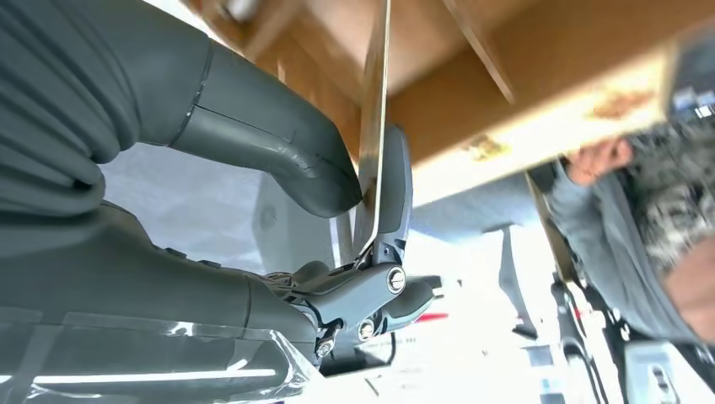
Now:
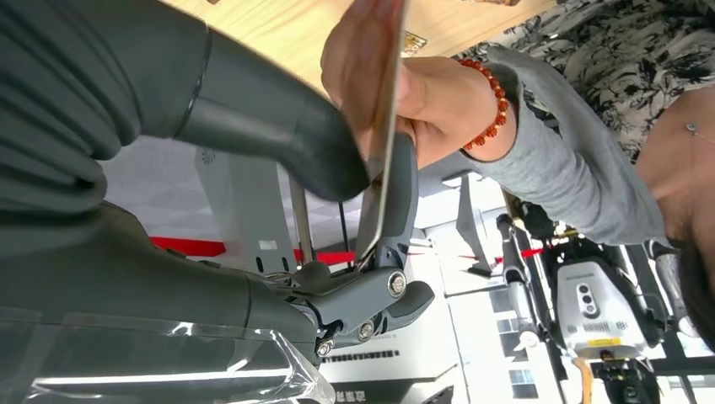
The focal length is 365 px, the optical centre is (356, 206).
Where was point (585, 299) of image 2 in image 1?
[661, 386]
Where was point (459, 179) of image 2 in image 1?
[500, 232]
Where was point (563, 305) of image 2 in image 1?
[633, 388]
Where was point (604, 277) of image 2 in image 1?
[683, 362]
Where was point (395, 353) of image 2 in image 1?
out of view
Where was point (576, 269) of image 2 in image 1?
[647, 351]
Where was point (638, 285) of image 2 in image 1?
out of view
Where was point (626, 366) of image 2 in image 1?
out of view
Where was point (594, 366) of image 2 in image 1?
out of view
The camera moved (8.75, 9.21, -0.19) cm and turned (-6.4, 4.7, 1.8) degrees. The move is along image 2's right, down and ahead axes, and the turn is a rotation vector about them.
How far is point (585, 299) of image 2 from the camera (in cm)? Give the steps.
Same point in image 1: (661, 386)
Lens distortion: small
With the camera's turn undone = (661, 386) rotated by (6.4, -4.7, -1.8) degrees = (606, 321)
Parallax in y = 321 - 299 = 22 px
Pixels from centre = 321 - 206 = 115 px
Depth = (focal length * move down - pixels from centre * move ahead) / parallax = (365 * 9.21 - 115 * (-0.19)) / 22 = (3361.65 - (-21.85)) / 22 = 3383.5 / 22 = 153.8 cm
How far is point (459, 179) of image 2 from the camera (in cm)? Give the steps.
Same point in image 1: (500, 232)
Lens distortion: small
With the camera's turn undone = (500, 232) rotated by (6.4, -4.7, -1.8) degrees = (466, 187)
Parallax in y = 187 - 179 = 8 px, too small to triangulate
Estimated depth ≈ 403.0 cm
